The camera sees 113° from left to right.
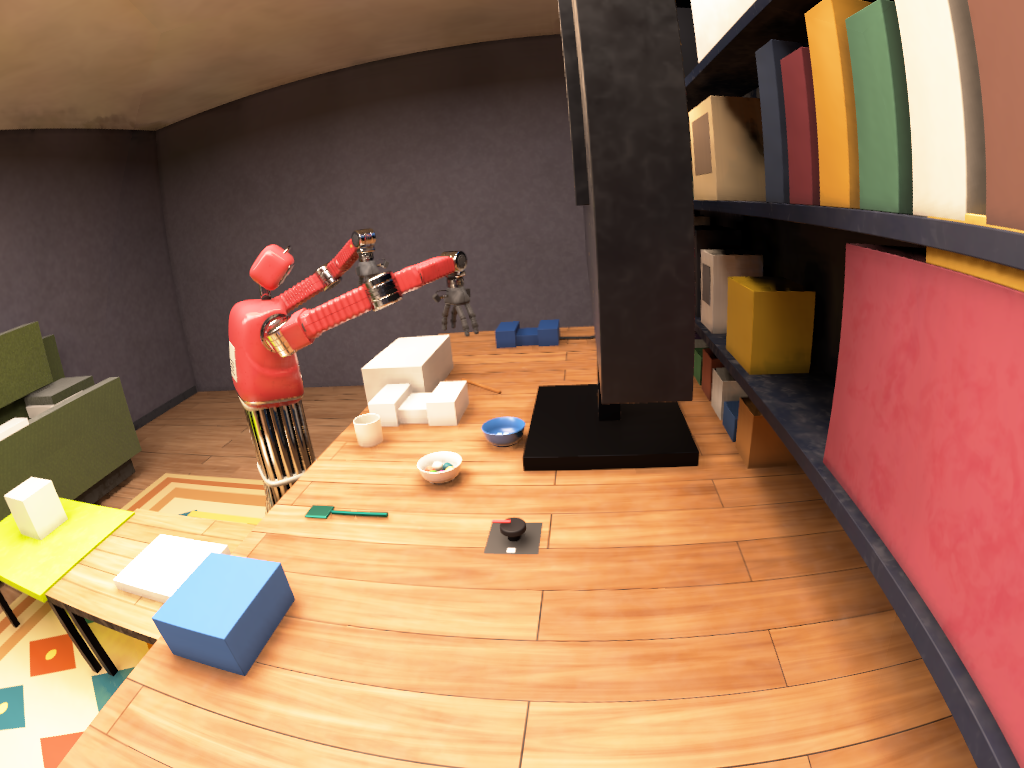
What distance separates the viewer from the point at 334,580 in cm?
90.3

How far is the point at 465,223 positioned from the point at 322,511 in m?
3.097

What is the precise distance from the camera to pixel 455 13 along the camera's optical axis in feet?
8.775

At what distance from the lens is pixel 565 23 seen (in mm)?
675

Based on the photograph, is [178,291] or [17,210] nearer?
[17,210]

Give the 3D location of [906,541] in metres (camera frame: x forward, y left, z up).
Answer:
(0.472, -0.467, -0.187)

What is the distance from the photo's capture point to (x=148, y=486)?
110.84 inches

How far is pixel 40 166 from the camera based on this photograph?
8.379 ft

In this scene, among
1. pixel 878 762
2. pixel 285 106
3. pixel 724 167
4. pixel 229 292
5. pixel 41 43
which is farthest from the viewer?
pixel 229 292

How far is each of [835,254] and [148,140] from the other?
17.685 feet

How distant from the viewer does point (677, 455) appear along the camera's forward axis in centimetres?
119.5

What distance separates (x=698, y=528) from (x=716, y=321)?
2.413 feet

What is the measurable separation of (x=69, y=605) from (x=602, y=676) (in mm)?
1659

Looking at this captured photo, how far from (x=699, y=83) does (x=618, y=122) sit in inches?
42.51

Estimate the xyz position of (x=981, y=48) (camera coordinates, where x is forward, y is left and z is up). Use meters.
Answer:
(0.255, -0.419, 0.299)

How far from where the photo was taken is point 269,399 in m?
1.608

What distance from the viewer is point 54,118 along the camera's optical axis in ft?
7.948

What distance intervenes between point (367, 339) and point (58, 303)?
8.770ft

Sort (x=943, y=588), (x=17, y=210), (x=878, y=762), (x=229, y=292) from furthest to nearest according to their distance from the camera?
(x=229, y=292) > (x=17, y=210) > (x=878, y=762) > (x=943, y=588)

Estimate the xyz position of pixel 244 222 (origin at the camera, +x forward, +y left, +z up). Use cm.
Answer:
(401.7, 236.0, 142.5)

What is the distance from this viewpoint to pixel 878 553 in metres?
0.511

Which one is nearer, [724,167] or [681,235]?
[681,235]

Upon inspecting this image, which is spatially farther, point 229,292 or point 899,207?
point 229,292
